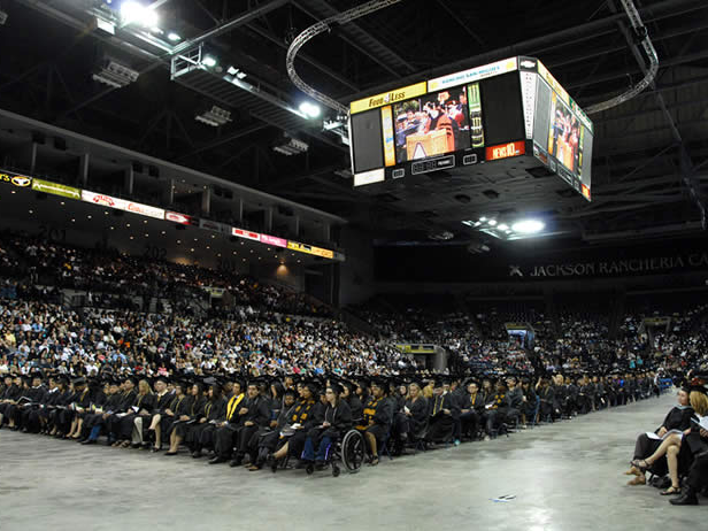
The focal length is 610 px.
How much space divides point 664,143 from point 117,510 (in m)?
25.1

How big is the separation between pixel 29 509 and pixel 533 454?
846 centimetres

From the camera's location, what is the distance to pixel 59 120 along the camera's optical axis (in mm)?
28454

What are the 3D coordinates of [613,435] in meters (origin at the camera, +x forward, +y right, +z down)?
(14.65, 6.26, 4.09)

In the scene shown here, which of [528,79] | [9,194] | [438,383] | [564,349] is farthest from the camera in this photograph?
[564,349]

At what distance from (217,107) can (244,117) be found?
16.2 feet

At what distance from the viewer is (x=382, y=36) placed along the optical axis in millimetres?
18246

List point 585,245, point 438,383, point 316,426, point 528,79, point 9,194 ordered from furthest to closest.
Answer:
point 585,245 → point 9,194 → point 438,383 → point 528,79 → point 316,426

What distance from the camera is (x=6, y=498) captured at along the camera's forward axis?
7.37 metres

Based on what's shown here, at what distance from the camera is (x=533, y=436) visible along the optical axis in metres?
14.7

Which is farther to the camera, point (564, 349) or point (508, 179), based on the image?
point (564, 349)

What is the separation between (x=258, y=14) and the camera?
15.6m

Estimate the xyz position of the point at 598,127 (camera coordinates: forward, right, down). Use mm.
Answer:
(24600, 9898, -5611)

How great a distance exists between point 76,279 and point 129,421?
56.3 feet

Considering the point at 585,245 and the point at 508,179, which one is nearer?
the point at 508,179

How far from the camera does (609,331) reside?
144 ft

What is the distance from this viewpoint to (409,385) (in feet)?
41.2

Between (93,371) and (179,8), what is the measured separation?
1200cm

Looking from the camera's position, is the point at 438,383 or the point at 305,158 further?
the point at 305,158

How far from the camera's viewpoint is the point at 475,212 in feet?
50.2

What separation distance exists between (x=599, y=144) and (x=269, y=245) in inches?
791

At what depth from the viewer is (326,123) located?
64.5 feet

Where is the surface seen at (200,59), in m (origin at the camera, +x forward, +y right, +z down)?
(16.40, -4.13, -5.55)
